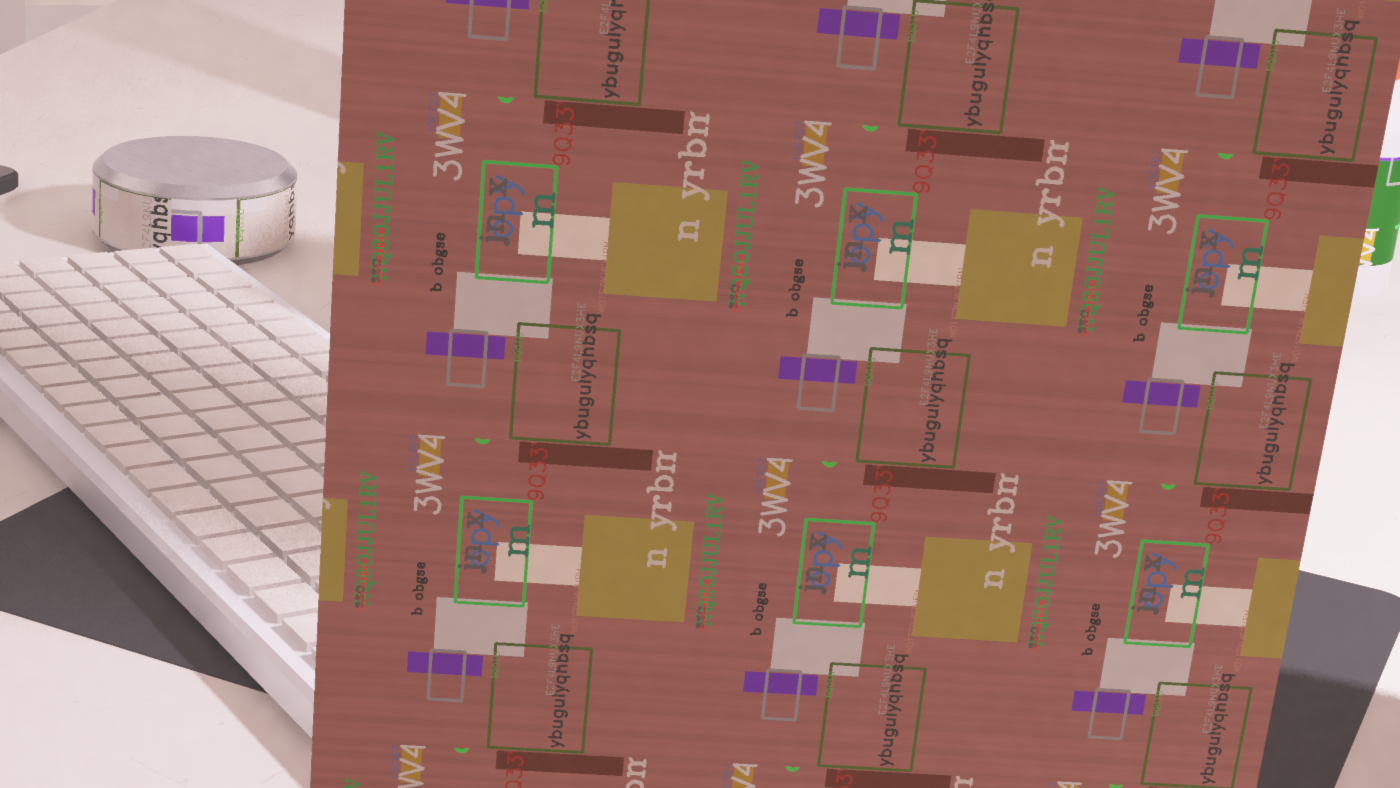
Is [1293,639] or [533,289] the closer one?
[533,289]

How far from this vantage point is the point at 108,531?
2.519 ft

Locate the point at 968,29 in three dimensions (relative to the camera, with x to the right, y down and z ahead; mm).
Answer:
(49, -66, 449)

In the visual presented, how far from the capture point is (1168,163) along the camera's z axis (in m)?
0.460

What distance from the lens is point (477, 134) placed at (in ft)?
1.478

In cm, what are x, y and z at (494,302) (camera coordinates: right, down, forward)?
(-3.9, -1.7, 46.2)

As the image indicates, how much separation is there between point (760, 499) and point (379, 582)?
7.6 centimetres

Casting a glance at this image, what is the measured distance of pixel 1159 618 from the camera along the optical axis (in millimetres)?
493

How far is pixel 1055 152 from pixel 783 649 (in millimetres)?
113

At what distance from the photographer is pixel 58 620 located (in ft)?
2.323

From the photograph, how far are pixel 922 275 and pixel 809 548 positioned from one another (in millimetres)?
60

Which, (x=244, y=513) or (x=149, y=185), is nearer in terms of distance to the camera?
(x=244, y=513)

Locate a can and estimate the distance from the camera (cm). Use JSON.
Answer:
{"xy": [195, 196], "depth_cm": 100.4}

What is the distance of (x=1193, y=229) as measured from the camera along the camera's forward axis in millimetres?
465

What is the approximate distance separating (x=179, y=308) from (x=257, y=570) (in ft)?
0.773

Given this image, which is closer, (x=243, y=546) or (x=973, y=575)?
(x=973, y=575)

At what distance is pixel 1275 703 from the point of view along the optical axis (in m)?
0.732

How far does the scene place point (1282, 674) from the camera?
2.464 ft
